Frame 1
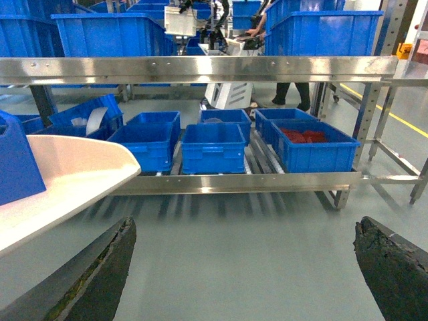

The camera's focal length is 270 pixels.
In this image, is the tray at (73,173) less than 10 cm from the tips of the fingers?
No
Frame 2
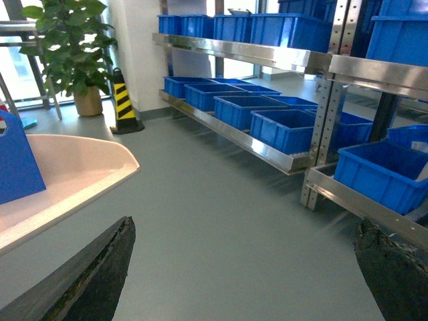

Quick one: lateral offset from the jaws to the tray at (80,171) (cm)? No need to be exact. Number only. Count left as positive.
16
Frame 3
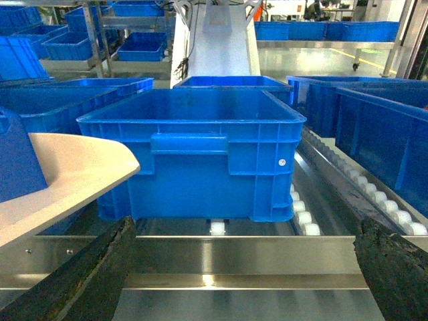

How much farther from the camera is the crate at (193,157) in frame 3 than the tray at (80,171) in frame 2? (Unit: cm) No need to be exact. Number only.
8
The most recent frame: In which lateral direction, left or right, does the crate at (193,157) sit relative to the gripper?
left
